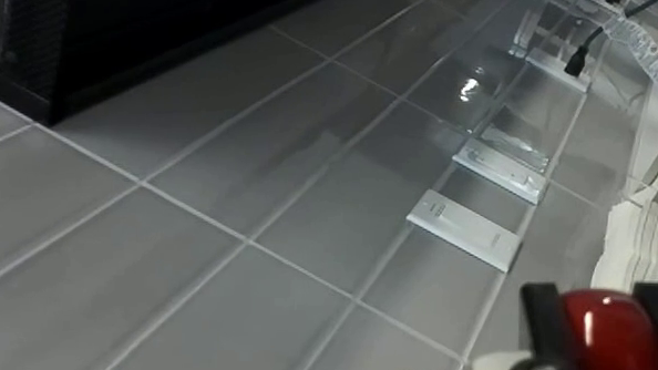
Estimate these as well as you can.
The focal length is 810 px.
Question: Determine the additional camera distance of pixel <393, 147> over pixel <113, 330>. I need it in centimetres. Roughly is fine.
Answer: 36

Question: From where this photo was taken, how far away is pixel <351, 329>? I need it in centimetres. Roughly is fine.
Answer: 68

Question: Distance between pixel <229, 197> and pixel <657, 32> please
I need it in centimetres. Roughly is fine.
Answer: 109

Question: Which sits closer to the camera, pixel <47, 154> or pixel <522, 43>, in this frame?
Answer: pixel <47, 154>

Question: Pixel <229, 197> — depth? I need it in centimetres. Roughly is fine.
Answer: 81

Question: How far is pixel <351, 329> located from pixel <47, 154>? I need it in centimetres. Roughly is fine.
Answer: 33

